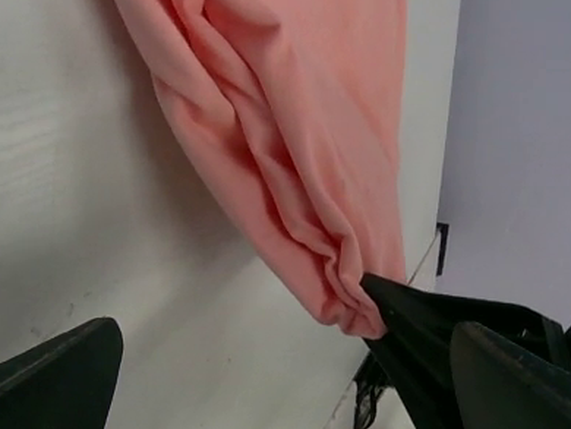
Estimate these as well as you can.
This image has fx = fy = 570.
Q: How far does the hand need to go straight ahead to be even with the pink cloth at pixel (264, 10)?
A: ~11.0 centimeters
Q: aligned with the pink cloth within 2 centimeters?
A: No
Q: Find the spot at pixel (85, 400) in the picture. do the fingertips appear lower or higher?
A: Higher
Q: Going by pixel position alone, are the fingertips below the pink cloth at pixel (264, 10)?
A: Yes
